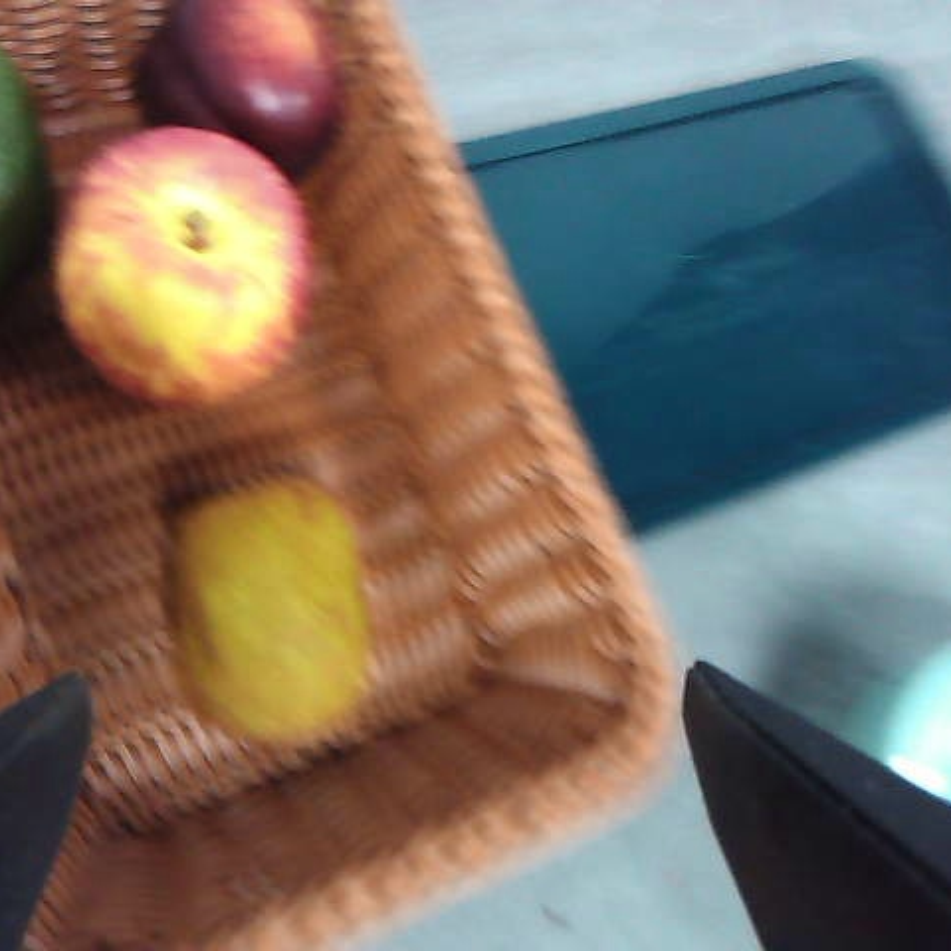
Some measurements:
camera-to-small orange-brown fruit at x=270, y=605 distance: 232 millimeters
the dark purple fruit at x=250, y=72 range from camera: 258 millimeters
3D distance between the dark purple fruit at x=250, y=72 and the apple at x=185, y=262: 68 millimeters
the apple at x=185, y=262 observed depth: 230 millimeters
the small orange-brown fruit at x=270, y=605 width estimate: 51 millimeters
